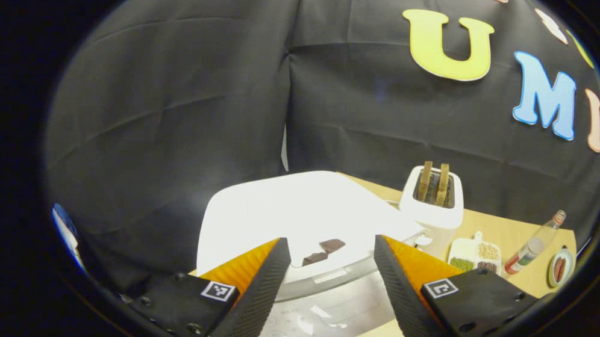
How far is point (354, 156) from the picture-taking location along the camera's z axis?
0.80 meters

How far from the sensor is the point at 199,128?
2.247ft

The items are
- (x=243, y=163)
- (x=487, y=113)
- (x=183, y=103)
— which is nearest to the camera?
(x=487, y=113)

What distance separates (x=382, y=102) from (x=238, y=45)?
651 millimetres

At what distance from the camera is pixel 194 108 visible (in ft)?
2.08

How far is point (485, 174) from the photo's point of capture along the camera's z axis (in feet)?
1.50

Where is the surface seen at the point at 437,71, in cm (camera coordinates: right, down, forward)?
(44.4, -36.8, 43.6)

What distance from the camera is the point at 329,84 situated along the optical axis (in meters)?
0.72

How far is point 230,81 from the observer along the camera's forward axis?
68.5 cm

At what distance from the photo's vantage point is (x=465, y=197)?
54.0 cm

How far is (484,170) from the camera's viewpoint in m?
0.46

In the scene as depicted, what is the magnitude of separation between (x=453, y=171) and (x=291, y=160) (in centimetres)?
80.0

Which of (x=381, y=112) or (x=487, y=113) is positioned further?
(x=381, y=112)

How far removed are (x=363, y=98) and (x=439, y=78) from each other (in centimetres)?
30.8

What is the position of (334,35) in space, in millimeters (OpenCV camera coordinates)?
(116, -626, 610)

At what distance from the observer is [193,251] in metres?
0.84

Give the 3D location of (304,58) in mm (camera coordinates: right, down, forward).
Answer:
(1, -567, 742)

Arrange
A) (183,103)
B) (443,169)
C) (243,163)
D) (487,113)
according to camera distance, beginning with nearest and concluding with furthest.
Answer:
(443,169)
(487,113)
(183,103)
(243,163)

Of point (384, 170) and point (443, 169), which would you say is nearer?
point (443, 169)

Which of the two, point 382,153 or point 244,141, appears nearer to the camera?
point 382,153

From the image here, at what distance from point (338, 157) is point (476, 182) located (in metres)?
0.61

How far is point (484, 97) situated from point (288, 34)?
2.979ft

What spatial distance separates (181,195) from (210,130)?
345mm
